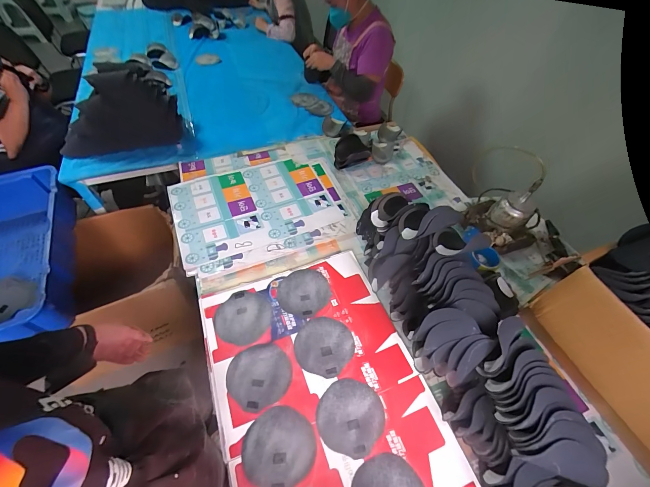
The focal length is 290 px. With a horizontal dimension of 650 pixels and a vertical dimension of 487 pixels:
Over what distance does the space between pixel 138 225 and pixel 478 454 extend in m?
1.561

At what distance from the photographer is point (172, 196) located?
105.6cm

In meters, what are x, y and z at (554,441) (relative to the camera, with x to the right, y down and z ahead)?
(0.386, 0.334, 0.488)

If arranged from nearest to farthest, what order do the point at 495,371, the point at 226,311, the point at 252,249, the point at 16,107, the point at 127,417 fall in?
the point at 127,417, the point at 495,371, the point at 226,311, the point at 252,249, the point at 16,107

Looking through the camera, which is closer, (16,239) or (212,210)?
(212,210)

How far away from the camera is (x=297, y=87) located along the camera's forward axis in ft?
5.955

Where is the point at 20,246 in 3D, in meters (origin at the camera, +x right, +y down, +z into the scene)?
(-1.165, 0.013, 1.113)

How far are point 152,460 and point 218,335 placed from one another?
0.400 meters

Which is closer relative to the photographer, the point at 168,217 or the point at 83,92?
the point at 168,217

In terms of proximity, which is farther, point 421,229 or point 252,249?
point 252,249

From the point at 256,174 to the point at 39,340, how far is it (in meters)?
0.823

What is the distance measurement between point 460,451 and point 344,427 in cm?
25.4

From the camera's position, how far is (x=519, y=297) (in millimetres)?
895

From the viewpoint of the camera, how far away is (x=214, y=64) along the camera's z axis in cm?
204.3

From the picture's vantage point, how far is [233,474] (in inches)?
23.19

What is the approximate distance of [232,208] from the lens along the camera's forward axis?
1048mm

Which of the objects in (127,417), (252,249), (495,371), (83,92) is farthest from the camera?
(83,92)

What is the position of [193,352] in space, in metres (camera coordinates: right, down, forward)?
(-0.681, 0.567, 1.501)

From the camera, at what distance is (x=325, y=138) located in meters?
1.367

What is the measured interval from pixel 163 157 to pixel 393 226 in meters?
1.045

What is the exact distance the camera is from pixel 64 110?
200.6 centimetres

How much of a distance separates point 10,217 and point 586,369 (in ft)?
6.552

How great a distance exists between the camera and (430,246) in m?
0.713
